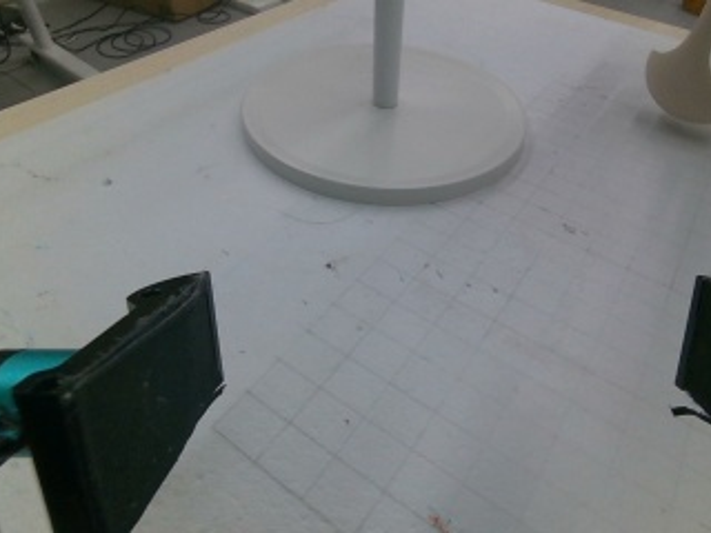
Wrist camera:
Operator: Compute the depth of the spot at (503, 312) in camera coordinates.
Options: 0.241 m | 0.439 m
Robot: 0.241 m
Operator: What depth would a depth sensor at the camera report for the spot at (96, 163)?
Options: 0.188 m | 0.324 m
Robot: 0.324 m
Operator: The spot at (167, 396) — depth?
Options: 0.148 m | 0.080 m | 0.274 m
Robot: 0.080 m
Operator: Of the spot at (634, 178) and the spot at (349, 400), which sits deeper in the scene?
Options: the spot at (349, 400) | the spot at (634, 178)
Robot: the spot at (634, 178)
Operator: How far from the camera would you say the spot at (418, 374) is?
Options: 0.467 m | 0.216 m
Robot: 0.216 m
